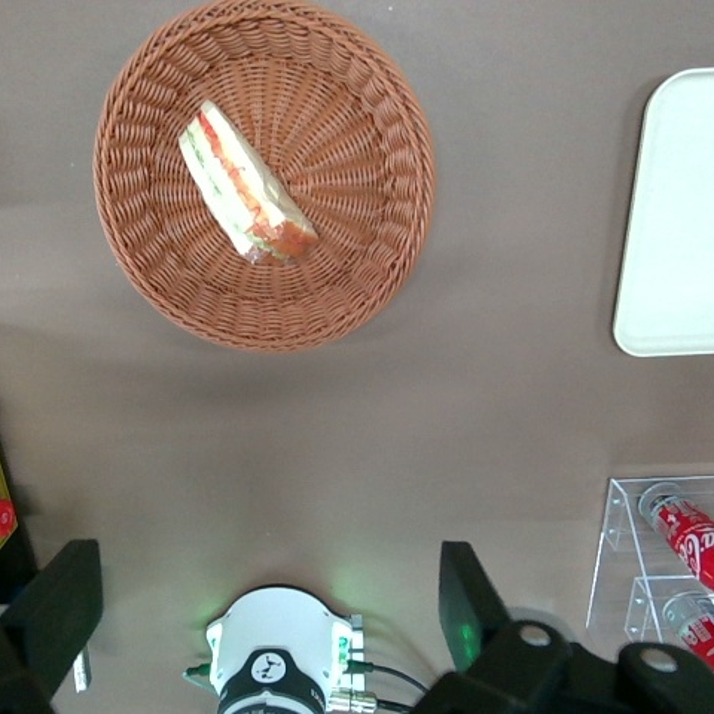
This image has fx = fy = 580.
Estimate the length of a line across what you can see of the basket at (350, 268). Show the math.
True size ~ 29.1 cm
Edge pixels: (94, 175), (433, 175)
Apparent size = 433 - 94 = 339 px
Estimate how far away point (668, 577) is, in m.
0.691
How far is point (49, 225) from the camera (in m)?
0.565
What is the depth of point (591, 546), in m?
0.696
